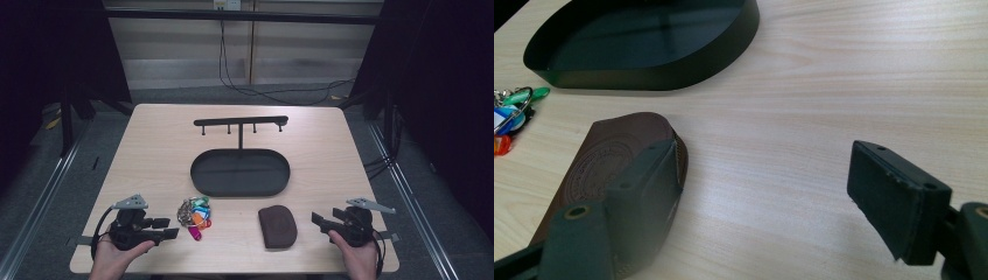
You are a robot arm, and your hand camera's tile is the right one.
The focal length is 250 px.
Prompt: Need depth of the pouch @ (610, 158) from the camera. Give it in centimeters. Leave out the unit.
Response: 17.1

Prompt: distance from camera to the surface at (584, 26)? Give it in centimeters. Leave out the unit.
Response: 35.7

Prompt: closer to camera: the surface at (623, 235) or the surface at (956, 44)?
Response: surface at (623, 235)

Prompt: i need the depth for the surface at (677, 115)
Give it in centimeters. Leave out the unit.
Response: 21.1

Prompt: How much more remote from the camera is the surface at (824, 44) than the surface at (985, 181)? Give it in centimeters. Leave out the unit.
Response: 7.9

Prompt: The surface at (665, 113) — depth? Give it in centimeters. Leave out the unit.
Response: 21.7

